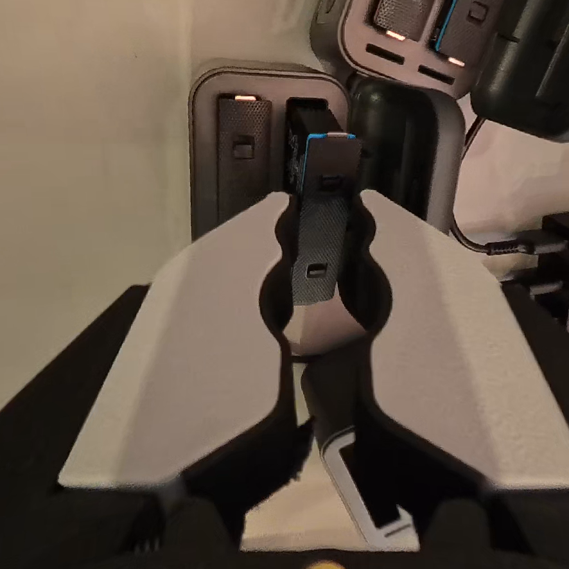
Q: Report the depth value at the spot at <201, 215>.
1: 27.7 centimeters
2: 15.8 centimeters
A: 2
Q: how far away is the blue-edged battery located at <323, 183> from the camera in this shot
1: 6.1 centimeters
2: 13.3 centimeters
3: 29.2 centimeters
4: 64.1 centimeters
A: 2
Q: What's the depth to the spot at <533, 267>?
1: 15.5 centimeters
2: 60.5 centimeters
3: 24.5 centimeters
4: 38.5 centimeters
A: 3
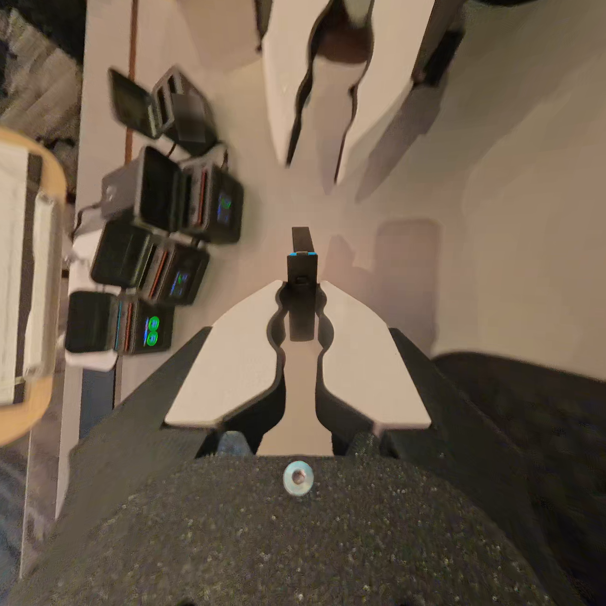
Q: Report the depth value at the thin brown strip located at <133, 44>.
1: 22.9 centimeters
2: 42.7 centimeters
3: 79.6 centimeters
A: 2
Q: how far away is the spot at <229, 191> from the camera in this shot
1: 8.1 centimeters
2: 4.4 centimeters
3: 14.9 centimeters
4: 27.6 centimeters
A: 4
Q: What's the depth to the spot at <567, 32>?
1: 35.0 centimeters
2: 17.4 centimeters
A: 2
